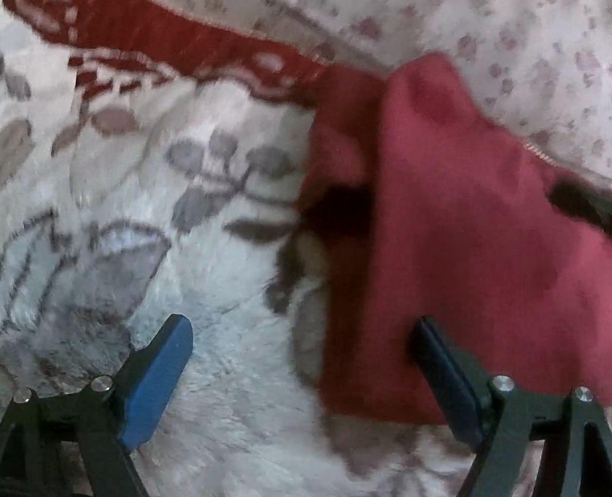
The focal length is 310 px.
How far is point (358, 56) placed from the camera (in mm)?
285

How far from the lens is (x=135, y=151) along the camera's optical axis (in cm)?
15.8

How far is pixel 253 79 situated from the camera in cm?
20.9

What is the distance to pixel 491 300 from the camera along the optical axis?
125mm

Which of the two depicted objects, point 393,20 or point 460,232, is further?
point 393,20

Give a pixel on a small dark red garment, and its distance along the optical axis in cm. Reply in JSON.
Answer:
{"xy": [475, 247], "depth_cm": 13.3}

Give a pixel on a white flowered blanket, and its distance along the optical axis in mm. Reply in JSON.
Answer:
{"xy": [113, 207], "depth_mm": 126}

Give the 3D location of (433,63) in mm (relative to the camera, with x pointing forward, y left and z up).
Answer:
(181, -91, 131)

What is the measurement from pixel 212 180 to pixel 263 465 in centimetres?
13.7

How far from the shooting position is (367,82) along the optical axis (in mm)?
188

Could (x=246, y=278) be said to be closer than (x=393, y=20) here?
Yes

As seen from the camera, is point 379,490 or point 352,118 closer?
point 379,490

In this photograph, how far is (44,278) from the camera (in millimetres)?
110

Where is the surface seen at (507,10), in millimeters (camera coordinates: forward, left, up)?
(220, -233, 266)

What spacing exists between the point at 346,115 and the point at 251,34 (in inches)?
8.03

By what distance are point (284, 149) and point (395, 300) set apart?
114 millimetres

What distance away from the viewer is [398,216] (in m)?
0.130

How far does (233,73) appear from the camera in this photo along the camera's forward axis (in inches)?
7.97

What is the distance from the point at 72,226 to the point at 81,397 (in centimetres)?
10.5
